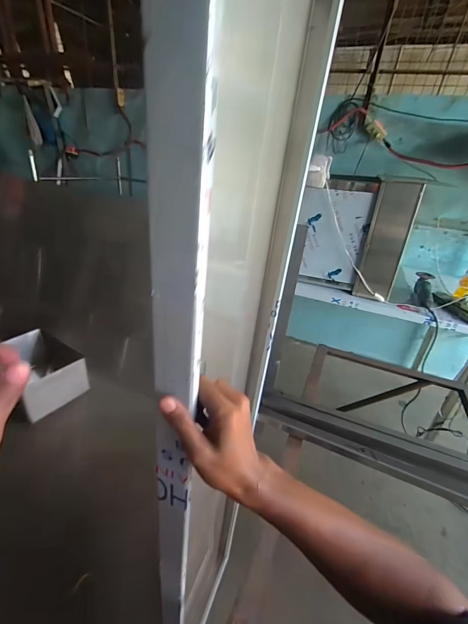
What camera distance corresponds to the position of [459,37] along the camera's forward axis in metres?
1.657

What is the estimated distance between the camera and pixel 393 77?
1.736m

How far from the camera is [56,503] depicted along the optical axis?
54.67 inches

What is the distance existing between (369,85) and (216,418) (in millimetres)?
2271

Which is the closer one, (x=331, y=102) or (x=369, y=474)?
(x=369, y=474)

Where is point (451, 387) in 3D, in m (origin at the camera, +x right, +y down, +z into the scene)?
(0.750, 0.260, 1.008)

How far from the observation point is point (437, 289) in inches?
63.46

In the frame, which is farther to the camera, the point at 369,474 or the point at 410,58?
the point at 410,58

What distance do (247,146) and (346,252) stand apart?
1.054 m

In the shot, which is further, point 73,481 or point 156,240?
point 73,481

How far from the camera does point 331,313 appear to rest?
219.9cm

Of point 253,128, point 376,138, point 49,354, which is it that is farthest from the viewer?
point 49,354

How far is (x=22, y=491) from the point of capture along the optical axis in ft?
4.410

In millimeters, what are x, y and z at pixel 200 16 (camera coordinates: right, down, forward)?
(-16, -146, 145)

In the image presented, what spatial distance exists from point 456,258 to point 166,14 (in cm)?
233.8

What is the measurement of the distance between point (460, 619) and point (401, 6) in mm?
2505

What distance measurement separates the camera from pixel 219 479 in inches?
11.06

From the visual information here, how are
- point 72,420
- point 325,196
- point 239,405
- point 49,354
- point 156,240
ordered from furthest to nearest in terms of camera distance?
point 49,354, point 72,420, point 325,196, point 239,405, point 156,240

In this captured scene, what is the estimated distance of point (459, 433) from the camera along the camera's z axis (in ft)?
4.833

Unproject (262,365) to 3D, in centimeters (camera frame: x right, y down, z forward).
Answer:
(6.9, 12.9, 70.4)

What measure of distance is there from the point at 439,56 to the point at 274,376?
6.596 feet

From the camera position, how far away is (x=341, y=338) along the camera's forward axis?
2207 mm

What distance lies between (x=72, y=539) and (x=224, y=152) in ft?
5.739
